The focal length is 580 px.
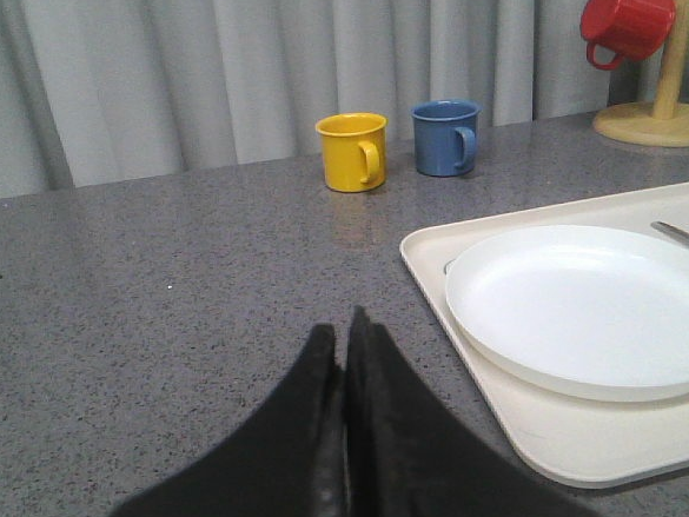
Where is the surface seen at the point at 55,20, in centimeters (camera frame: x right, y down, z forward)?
(-31.4, -25.9, 62.8)

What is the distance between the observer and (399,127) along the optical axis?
776mm

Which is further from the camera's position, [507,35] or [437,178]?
[507,35]

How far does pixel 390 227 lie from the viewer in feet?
1.780

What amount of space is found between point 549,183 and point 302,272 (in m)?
0.291

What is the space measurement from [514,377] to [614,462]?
7.2cm

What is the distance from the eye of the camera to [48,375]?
39.6 cm

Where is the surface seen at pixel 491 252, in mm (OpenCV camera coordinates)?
(117, -5, 457)

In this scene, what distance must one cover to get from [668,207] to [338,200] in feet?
1.027

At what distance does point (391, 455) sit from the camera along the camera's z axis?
0.239ft

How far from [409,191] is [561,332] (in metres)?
0.278

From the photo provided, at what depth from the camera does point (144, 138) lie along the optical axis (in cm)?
70.5

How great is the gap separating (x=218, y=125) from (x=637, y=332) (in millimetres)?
546

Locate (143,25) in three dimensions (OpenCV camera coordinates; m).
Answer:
(-0.227, -0.264, 0.650)

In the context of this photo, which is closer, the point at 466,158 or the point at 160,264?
the point at 160,264

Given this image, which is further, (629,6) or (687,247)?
(629,6)

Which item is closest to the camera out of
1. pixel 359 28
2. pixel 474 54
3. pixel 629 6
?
pixel 629 6

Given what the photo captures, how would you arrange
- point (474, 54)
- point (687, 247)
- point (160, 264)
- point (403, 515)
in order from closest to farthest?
point (403, 515) < point (687, 247) < point (160, 264) < point (474, 54)

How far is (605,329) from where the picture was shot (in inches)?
14.82

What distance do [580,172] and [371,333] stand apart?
1.875 ft

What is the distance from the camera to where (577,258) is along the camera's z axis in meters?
0.451

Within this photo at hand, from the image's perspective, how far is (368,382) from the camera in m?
0.095

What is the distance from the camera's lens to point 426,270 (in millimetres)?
465
